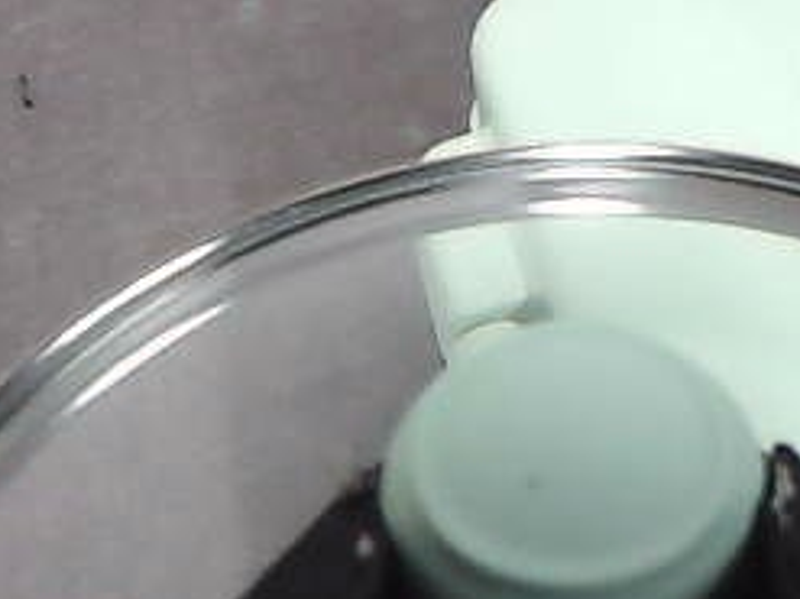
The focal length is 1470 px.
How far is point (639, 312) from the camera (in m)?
0.196
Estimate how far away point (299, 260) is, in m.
0.193
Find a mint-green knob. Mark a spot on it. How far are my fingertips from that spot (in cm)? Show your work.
Where the fingertips would meet: at (576, 451), depth ≈ 13.3 cm
Mint-green knob: at (571, 477), depth ≈ 11.2 cm
Ahead = object depth − fingertip depth = 11.2 − 13.3 = -2.1 cm
Right of the fingertips ≈ 0.0 cm
Down from the fingertips ≈ -0.2 cm
Straight-line distance = √(ahead² + right² + down²) = √((-2.1)² + 0.0² + (-0.2)²) = 2.1 cm
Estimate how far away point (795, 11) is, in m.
0.355
